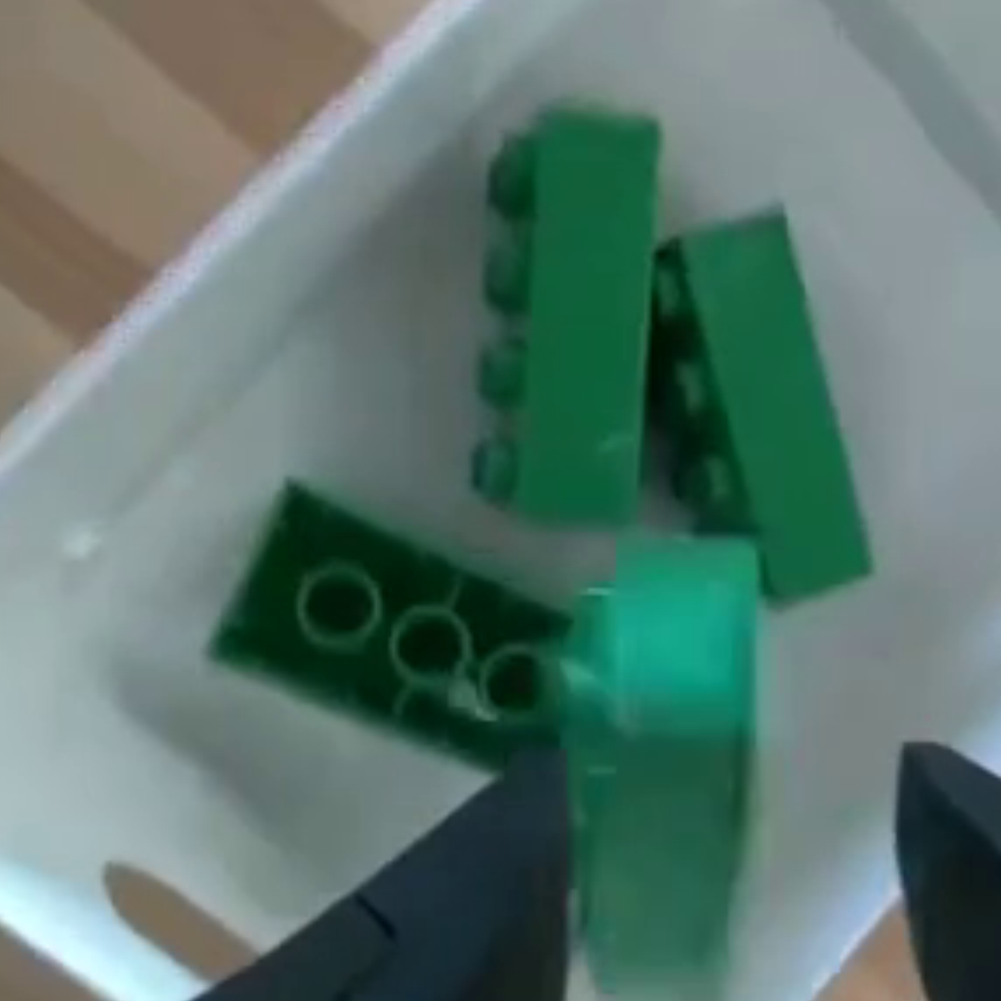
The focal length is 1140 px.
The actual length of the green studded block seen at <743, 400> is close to 6.3 cm.
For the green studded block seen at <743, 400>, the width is 2.9 cm.
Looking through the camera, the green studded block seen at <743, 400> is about 19.0 cm away.
